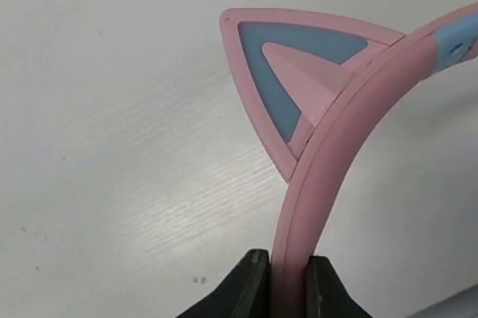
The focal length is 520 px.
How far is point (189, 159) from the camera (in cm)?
34.6
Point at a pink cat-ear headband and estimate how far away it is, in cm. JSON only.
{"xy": [318, 78], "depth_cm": 14.8}
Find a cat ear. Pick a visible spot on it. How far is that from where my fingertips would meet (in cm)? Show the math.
Where the fingertips would meet: pixel (287, 263), depth ≈ 14.9 cm
Cat ear: pixel (292, 61), depth ≈ 14.8 cm
Forward = object depth - fingertip depth = 14.8 - 14.9 = -0.1 cm
Right of the fingertips ≈ 0.1 cm
Down from the fingertips ≈ -5.8 cm
Straight-line distance = √(forward² + right² + down²) = √((-0.1)² + 0.1² + (-5.8)²) = 5.8 cm
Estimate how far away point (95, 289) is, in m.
0.362
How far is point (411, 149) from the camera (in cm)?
32.7
